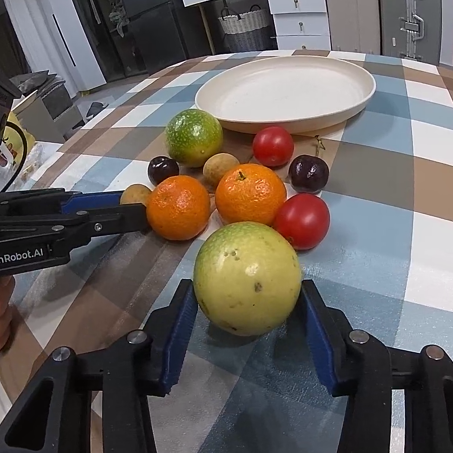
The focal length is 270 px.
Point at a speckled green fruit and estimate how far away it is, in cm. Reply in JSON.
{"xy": [246, 275], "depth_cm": 9.5}
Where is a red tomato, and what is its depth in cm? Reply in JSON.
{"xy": [301, 220], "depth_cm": 13.3}
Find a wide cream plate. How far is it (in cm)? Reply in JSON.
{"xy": [299, 93], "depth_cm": 27.4}
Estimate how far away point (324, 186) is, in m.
0.168
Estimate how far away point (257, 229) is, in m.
0.108
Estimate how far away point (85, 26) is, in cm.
176.6
